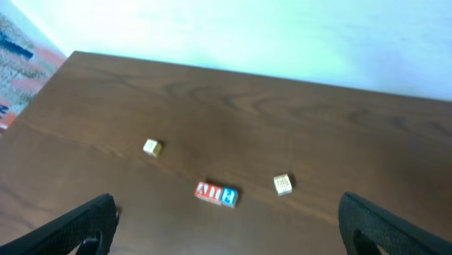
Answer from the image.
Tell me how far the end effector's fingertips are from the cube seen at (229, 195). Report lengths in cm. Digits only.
41.3

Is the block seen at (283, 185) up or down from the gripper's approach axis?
down

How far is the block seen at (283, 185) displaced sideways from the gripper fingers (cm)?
right: 12.3

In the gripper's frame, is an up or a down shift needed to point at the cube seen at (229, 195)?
down

